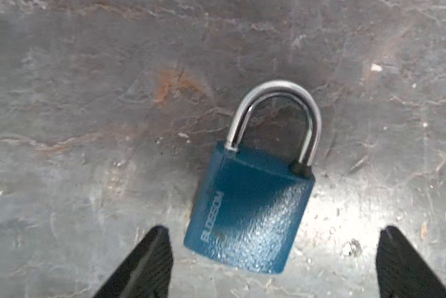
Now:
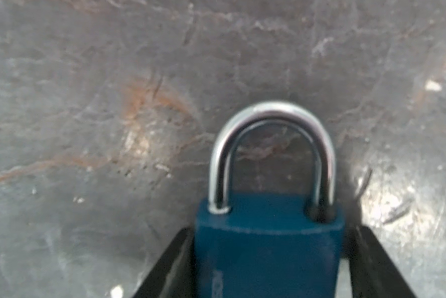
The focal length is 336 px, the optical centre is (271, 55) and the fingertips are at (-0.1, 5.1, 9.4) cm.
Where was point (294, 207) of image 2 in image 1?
[281, 163]
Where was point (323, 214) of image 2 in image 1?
[304, 170]
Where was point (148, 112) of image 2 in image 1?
[174, 93]
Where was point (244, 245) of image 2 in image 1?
[245, 175]
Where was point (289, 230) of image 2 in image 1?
[278, 173]
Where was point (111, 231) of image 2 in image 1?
[141, 189]
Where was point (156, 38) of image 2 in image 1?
[181, 37]
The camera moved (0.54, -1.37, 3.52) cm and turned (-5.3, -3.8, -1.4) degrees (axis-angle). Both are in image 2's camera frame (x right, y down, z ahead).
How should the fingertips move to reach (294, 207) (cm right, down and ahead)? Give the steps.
Same point in image 1: (281, 163)
Lens distortion: small
Without the rotation = (281, 163) rotated by (5.3, 3.8, 1.4) degrees = (301, 130)
Disparity in y = 130 - 207 = -77 px
Pixels from centre = 130 - 55 = 75 px
Depth = (focal length * move down - pixels from centre * move ahead) / disparity = (336 * (-1.37) - 75 * 3.52) / (-77) = (-460.32 - 264) / (-77) = -724.32 / (-77) = 9.4 cm
Right of the camera: about 0.6 cm
Down from the camera: about 4.0 cm
From the fingertips = (right, down, depth) - fingertips = (0.6, 4.0, 9.4) - (-0.1, 5.1, 9.4) = (0.7, -1.1, 0.0) cm
Between the fingers? maybe
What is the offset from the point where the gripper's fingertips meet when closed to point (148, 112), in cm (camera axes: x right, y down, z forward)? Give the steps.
Same point in image 1: (174, 93)
Lens distortion: small
Without the rotation = (174, 93) rotated by (5.3, 3.8, 1.4) degrees = (198, 59)
Disparity in y = 59 - 112 = -53 px
Pixels from centre = 59 - 55 = 4 px
Depth = (focal length * move down - pixels from centre * move ahead) / disparity = (336 * (-1.37) - 4 * 3.52) / (-53) = (-460.32 - 14.08) / (-53) = -474.4 / (-53) = 9.0 cm
Right of the camera = (x - centre x) * depth / focal length = (148 - 271) * 9.0 / 336 = -3.3 cm
Down from the camera = (y - centre y) * depth / focal length = (112 - 55) * 9.0 / 336 = 1.5 cm
From the fingertips = (right, down, depth) - fingertips = (-3.3, 1.5, 9.0) - (-0.1, 5.1, 9.4) = (-3.2, -3.6, -0.4) cm
Between the fingers? no
